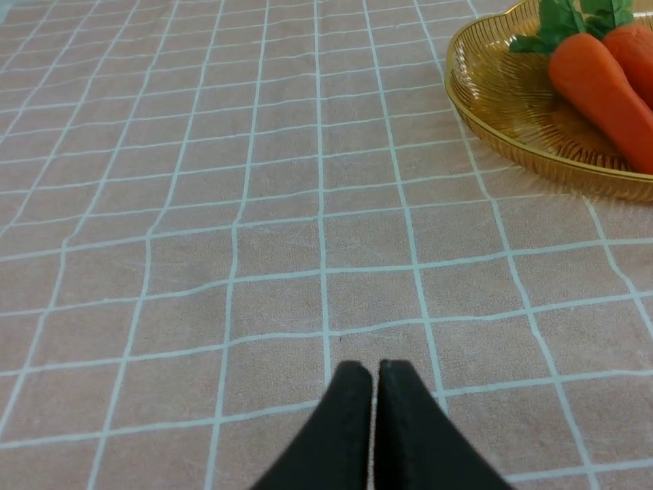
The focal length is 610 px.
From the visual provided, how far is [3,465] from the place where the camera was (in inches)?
9.83

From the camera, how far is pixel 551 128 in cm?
38.1

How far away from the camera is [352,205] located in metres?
0.348

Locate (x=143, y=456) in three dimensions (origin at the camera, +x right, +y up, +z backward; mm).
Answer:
(-71, -83, -245)

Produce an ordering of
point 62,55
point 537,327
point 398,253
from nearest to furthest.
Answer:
point 537,327 < point 398,253 < point 62,55

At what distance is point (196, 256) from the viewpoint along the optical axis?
12.97 inches

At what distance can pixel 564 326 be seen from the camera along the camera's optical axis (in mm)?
267

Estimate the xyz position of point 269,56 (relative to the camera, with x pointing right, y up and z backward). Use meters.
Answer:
(-0.047, 0.155, -0.511)

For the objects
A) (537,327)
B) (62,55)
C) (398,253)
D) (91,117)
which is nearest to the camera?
(537,327)

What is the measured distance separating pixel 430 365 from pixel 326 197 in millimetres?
133

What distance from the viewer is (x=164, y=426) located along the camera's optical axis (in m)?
0.254

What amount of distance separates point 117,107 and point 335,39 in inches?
7.30

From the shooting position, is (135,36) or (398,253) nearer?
(398,253)

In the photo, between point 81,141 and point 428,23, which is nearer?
point 81,141

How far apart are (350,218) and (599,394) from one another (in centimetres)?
15.7

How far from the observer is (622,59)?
1.222ft

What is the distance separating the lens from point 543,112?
1.296ft

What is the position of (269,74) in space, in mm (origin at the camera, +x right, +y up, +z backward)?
(-45, 134, -488)

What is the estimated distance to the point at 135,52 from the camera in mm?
543

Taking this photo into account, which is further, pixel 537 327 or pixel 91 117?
pixel 91 117

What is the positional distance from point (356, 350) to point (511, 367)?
0.067 m

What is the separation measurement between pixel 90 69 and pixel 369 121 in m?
0.255

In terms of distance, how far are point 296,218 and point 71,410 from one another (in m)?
0.146
